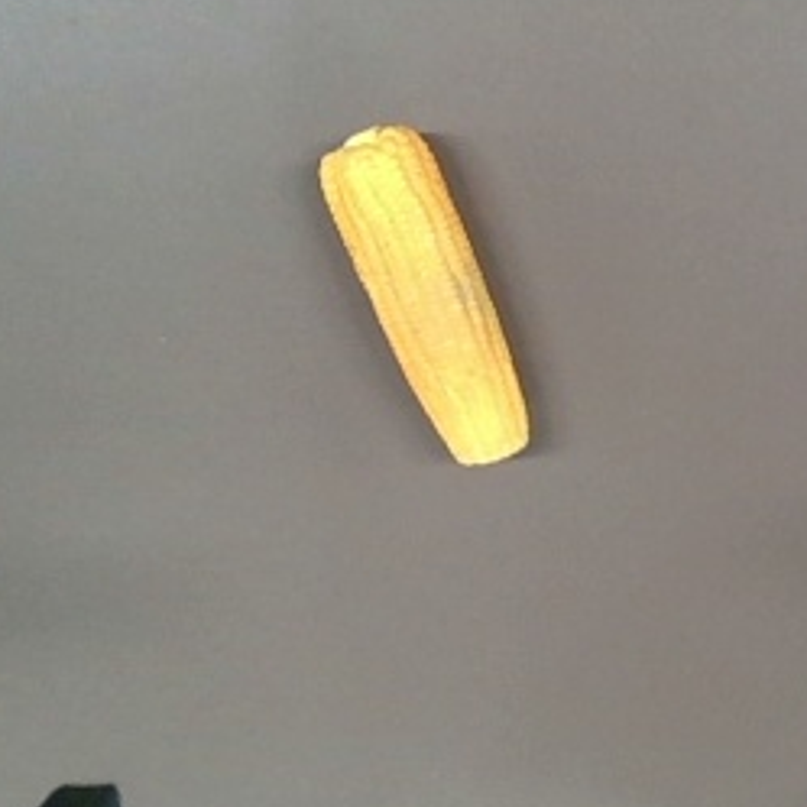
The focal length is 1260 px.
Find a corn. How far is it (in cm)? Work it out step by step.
Position in the image: (387, 192)
Edge pixels: (360, 132), (497, 458)
Apparent size = √((497 − 360)² + (458 − 132)²) = 354 px
True size ≈ 15.4 cm
Depth = focal length × true size / apparent size = 1260 × 15.4 / 354 = 54.8 cm
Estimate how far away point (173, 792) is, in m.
0.638
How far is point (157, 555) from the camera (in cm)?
60.9
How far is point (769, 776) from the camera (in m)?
0.634
